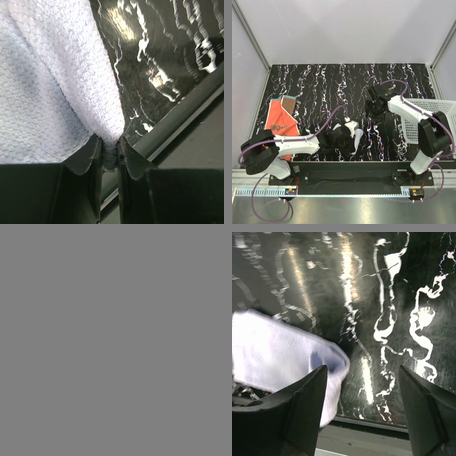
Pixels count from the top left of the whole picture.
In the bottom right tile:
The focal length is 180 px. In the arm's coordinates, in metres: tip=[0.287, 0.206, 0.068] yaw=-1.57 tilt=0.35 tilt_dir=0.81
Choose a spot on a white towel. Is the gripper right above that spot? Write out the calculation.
White towel: pixel (278, 355)
Where the gripper would land: (378, 328)
Gap right in the image ≈ -0.136 m
Gap up in the image ≈ -0.055 m
Image right, in the arm's axes = (cos(yaw), sin(yaw)) = (cos(-1.57), sin(-1.57)) = (0.001, -1.000)
Image up, in the arm's axes = (-sin(yaw), cos(yaw)) = (1.000, 0.001)
Move = gap right × image right + gap up × image up = -0.136 × (0.001, -1.000) + (-0.055) × (1.000, 0.001) = (-0.055, 0.136) m
New position = tip + move = (0.287, 0.206) + (-0.055, 0.136) = (0.232, 0.342) m
Length of the move = √((-0.055)² + 0.136²) = 0.147 m
Lined up (within 0.02 m)? 0.147 ≥ 0.02, so no
